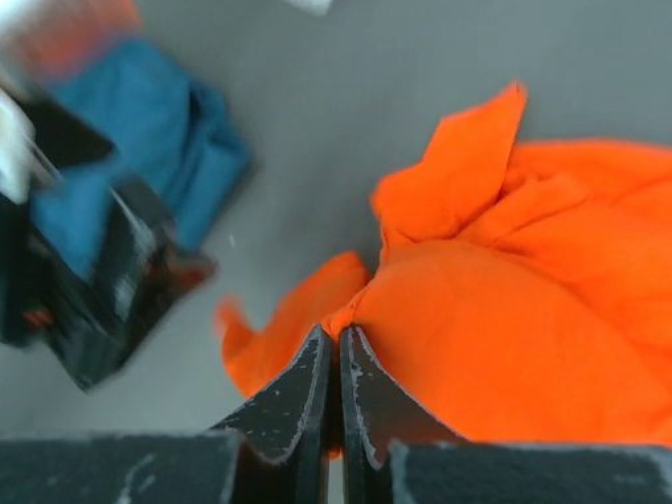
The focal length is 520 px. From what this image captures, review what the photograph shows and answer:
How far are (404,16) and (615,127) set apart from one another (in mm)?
172

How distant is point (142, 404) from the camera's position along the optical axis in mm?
390

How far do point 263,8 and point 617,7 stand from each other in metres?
0.26

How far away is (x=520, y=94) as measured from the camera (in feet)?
1.13

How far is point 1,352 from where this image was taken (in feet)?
1.38

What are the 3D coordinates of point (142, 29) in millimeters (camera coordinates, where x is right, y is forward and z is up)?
(-161, 436, 184)

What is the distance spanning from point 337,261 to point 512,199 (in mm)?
117

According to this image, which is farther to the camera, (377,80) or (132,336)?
(377,80)

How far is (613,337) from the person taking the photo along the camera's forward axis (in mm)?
298

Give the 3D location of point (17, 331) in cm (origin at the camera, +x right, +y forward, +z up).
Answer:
(-11.5, 18.8, -2.9)

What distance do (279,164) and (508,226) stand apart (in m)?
0.17

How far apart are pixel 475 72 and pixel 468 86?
12mm

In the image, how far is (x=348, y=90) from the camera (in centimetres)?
39.0

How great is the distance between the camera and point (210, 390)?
0.38 metres

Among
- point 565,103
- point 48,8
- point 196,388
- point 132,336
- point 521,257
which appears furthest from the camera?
point 196,388

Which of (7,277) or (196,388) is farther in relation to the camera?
(196,388)

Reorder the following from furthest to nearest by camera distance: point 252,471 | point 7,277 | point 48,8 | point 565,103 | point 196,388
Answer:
point 196,388, point 565,103, point 7,277, point 48,8, point 252,471

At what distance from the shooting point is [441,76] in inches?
14.81

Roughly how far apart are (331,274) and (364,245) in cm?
5.7

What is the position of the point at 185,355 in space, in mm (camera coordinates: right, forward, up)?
(-112, 388, -77)

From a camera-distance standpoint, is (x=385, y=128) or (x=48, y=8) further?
(x=385, y=128)

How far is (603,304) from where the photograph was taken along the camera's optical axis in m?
0.31

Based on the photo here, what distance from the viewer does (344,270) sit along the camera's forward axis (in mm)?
325
